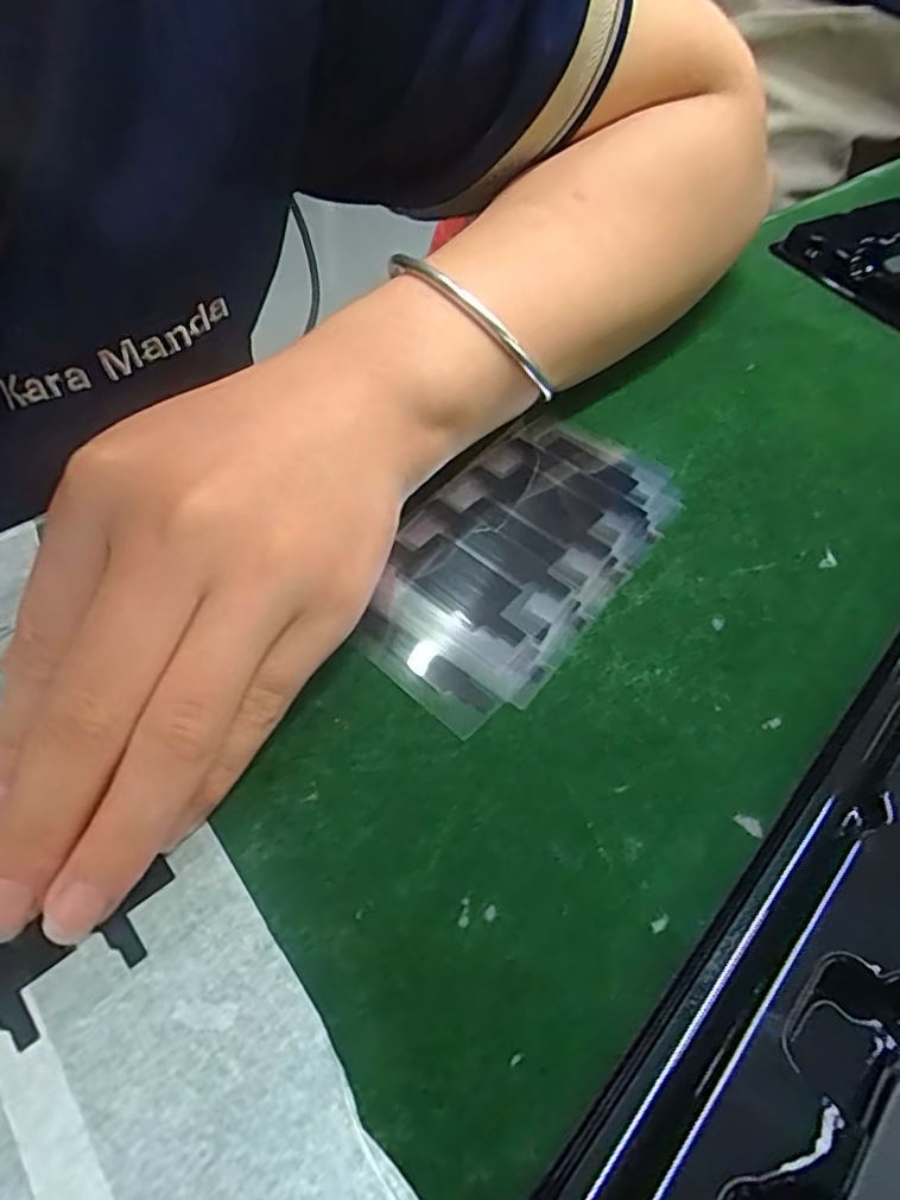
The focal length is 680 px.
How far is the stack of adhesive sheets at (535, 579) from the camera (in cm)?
20.3
